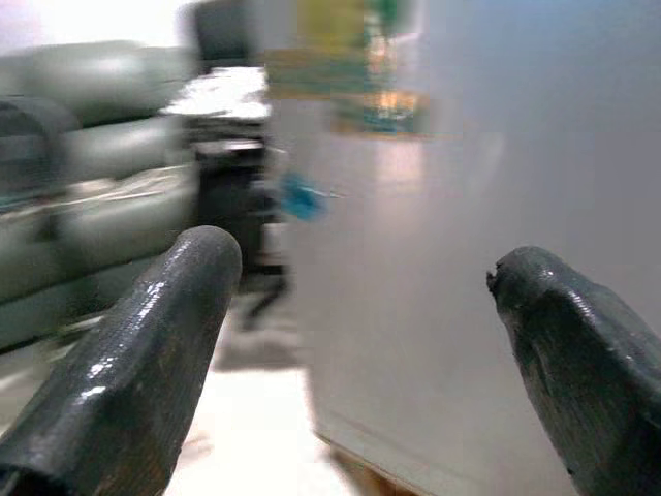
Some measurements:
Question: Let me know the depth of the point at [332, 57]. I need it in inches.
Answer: 16.5 in

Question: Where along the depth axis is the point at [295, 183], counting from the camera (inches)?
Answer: 20.7 in

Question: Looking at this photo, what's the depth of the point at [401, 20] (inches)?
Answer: 14.4 in

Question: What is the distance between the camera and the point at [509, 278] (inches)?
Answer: 3.7 in

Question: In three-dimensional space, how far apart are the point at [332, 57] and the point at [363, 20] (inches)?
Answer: 1.9 in

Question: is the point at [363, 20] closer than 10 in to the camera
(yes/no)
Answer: No

